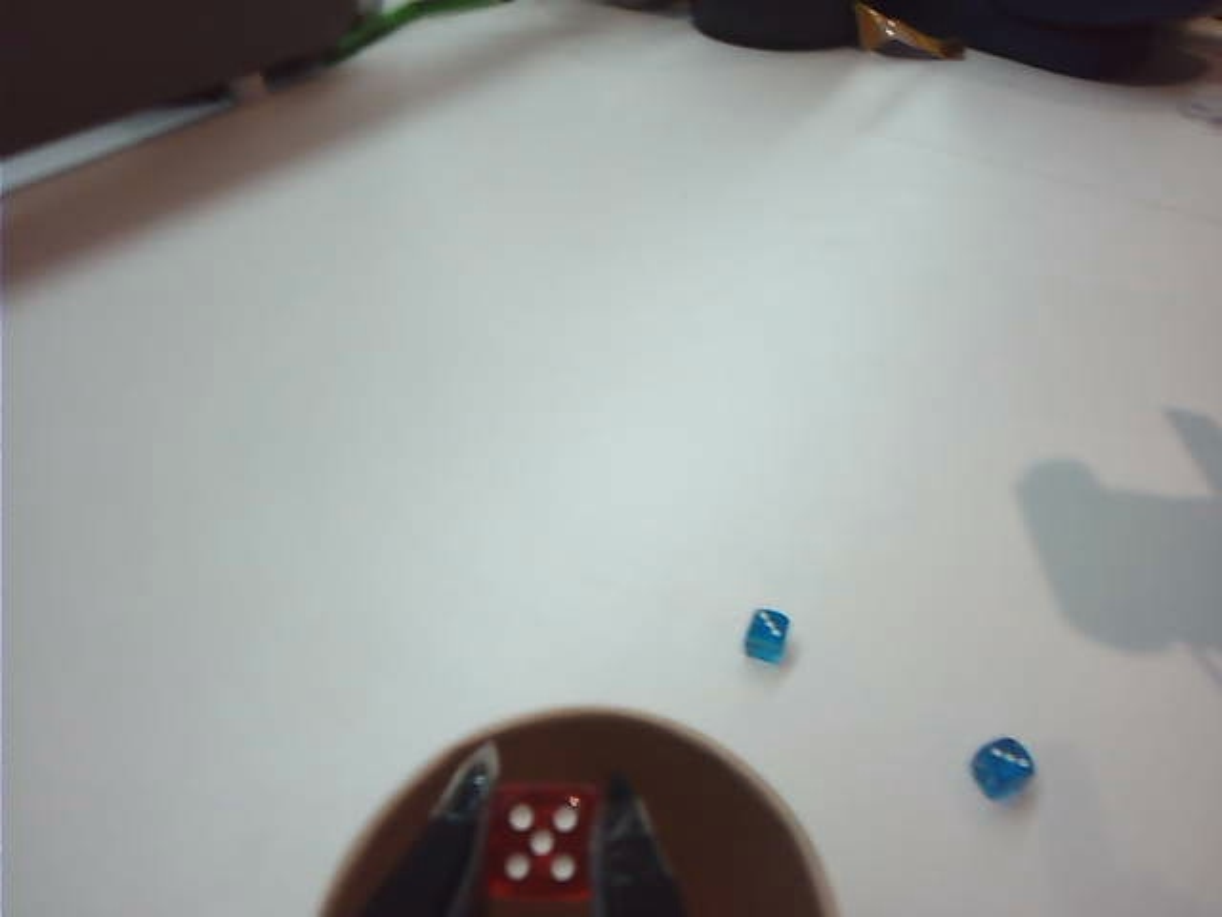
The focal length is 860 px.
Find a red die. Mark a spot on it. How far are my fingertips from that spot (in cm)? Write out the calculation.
Where the fingertips would meet: at (542, 808), depth: about 9.5 cm
Red die: at (541, 822), depth: about 8.9 cm
Forward = object depth - fingertip depth = 8.9 - 9.5 = -0.6 cm
Right of the fingertips: about 0.0 cm
Down from the fingertips: about -0.1 cm
Distance = sqrt(forward^2 + right^2 + down^2) = sqrt((-0.6)^2 + 0.0^2 + (-0.1)^2) = 0.6 cm
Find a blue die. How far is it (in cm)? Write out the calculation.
Position in the image: (770, 625)
Edges: (762, 659), (771, 610)
Size in the image = sqrt((771 - 762)^2 + (659 - 610)^2) = 50 px
True size: about 1.5 cm
Distance from the camera = focal length * true size / size in the image = 860 * 1.5 / 50 = 25.8 cm
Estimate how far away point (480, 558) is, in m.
0.299
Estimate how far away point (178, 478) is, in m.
0.326
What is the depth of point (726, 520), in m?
0.314
